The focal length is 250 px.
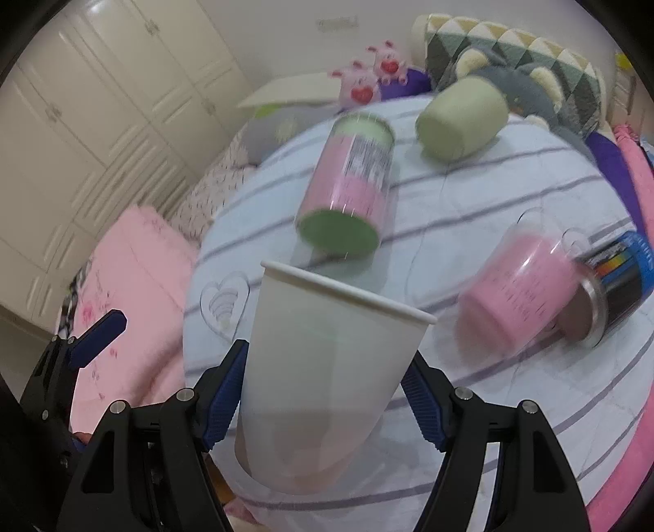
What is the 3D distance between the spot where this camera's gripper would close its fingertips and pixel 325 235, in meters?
0.089

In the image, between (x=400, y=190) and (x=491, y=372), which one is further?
(x=400, y=190)

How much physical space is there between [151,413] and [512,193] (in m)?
0.303

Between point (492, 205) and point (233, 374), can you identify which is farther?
point (492, 205)

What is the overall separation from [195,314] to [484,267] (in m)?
0.261

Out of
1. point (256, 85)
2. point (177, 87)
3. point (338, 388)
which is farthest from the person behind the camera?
point (256, 85)

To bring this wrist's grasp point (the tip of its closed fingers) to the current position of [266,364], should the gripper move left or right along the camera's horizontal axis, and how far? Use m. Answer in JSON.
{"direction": "left", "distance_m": 0.021}

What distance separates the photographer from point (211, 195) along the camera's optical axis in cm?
111.9

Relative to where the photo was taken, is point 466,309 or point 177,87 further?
point 177,87

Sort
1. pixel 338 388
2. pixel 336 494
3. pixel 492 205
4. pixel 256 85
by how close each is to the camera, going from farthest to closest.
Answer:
pixel 256 85
pixel 492 205
pixel 336 494
pixel 338 388

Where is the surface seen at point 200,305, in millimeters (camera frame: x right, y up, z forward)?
(-128, -27, 242)

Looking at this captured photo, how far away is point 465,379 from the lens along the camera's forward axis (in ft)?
0.463

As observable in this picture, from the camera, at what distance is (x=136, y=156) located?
1132mm

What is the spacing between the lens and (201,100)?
1.275 m

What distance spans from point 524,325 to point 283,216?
0.767 ft

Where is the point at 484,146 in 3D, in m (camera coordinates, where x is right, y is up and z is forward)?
(0.188, 0.156, 0.218)

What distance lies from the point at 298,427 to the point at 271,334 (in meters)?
0.036

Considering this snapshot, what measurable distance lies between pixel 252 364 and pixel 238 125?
204.3 cm

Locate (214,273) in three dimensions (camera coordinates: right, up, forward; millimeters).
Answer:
(-117, 8, 255)

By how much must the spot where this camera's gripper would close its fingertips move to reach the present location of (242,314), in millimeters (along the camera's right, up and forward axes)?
(-74, 6, 90)

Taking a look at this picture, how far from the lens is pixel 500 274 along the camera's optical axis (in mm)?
118

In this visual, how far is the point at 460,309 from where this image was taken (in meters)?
0.153

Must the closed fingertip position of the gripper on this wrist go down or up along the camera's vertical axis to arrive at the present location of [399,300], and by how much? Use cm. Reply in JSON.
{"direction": "up", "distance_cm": 2.2}

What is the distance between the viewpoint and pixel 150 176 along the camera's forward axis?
50.12 inches

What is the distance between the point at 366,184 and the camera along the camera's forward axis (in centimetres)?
16.9

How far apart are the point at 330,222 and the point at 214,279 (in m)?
0.149

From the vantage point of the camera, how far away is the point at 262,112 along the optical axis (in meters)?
1.036
